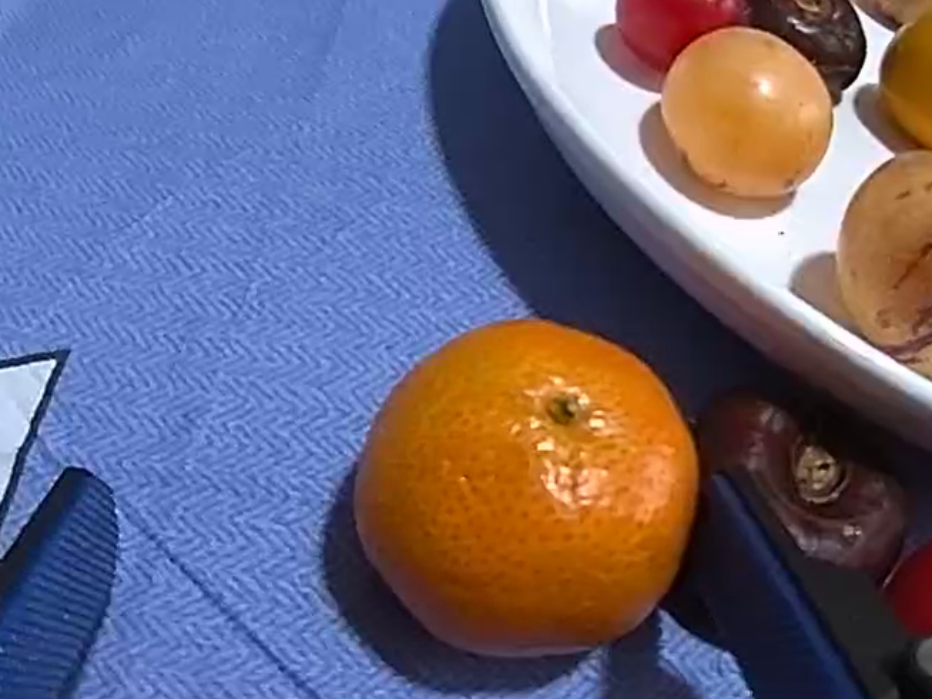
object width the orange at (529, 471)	4.4 cm
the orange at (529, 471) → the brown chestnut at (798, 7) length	16.1 cm
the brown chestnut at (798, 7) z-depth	20.4 cm
